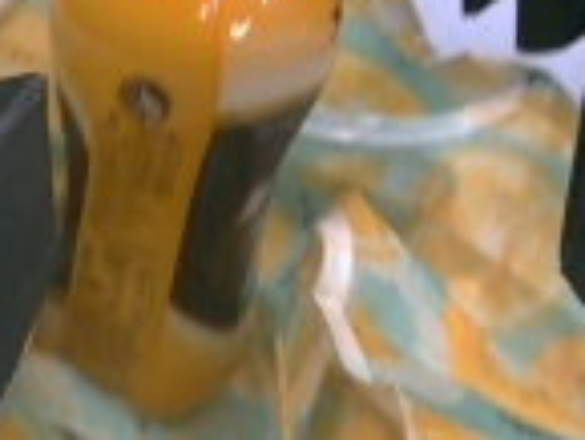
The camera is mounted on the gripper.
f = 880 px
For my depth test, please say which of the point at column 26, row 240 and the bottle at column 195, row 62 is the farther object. the bottle at column 195, row 62
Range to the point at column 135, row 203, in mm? 183 millimeters
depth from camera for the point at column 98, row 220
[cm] 19.0 centimeters
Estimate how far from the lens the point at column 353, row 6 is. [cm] 31.6 centimeters
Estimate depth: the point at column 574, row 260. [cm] 10.6 centimeters
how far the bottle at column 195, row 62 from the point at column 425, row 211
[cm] 11.4 centimeters
